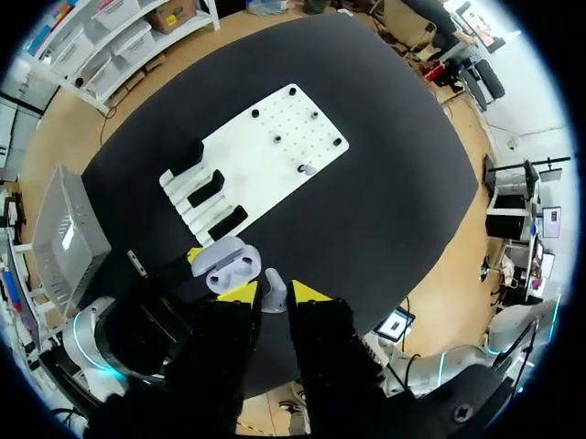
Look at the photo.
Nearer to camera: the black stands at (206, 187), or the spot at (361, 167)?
black stands at (206, 187)
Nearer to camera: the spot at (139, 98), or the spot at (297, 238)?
spot at (297, 238)
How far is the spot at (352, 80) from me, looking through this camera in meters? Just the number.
0.312
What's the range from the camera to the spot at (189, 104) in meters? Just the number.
0.287
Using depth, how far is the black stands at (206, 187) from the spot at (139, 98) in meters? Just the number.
1.451
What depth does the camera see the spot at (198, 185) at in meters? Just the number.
0.286
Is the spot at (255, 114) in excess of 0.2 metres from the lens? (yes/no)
yes
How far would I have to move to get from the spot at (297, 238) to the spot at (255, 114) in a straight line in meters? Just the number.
0.212
